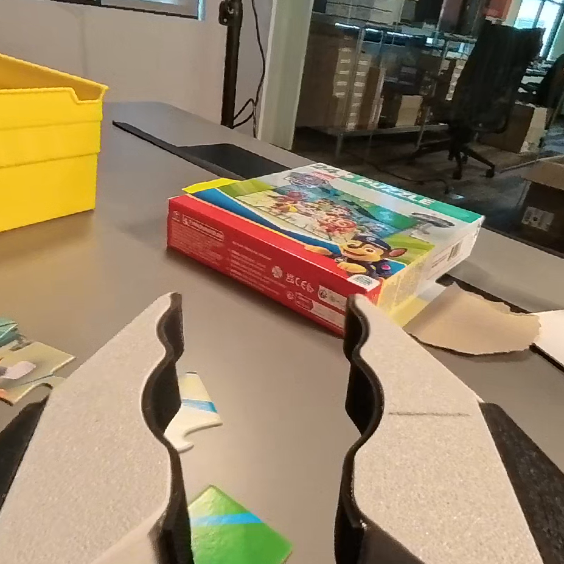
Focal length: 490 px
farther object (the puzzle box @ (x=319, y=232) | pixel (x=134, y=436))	The puzzle box @ (x=319, y=232)
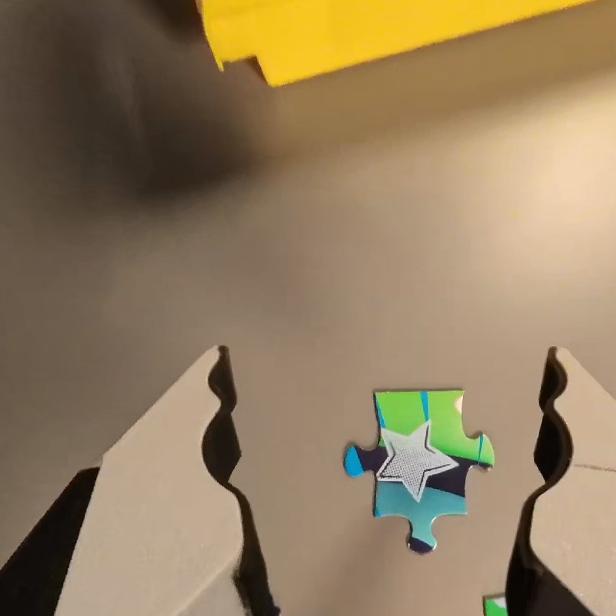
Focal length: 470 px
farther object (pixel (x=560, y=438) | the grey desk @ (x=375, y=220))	The grey desk @ (x=375, y=220)
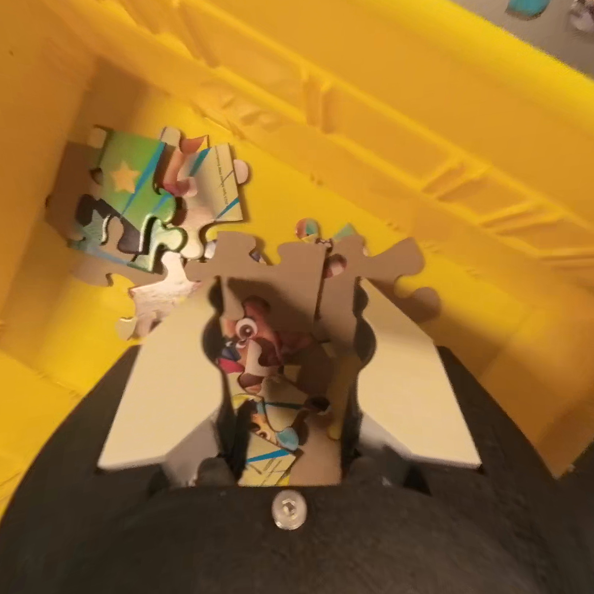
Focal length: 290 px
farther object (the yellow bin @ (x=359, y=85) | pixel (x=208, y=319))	Pixel (x=208, y=319)
